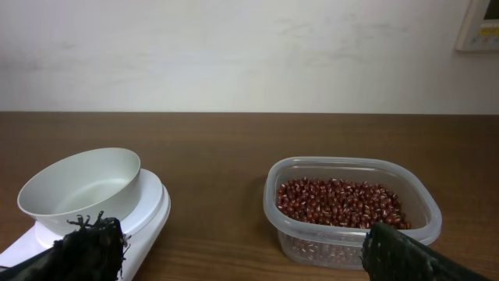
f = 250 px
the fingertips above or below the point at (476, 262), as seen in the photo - Above
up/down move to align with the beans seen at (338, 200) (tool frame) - 0.105 metres down
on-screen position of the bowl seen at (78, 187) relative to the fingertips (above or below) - Above
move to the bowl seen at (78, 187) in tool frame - 0.218 metres to the left, 0.119 metres down and 0.195 metres forward
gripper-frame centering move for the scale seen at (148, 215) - 0.114 metres to the left and 0.128 metres down
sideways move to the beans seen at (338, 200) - 0.099 metres to the right
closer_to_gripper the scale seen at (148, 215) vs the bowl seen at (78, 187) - The scale
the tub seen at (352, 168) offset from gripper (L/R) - 0.124 metres to the right
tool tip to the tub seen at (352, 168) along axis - 0.190 metres
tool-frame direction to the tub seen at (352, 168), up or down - Down
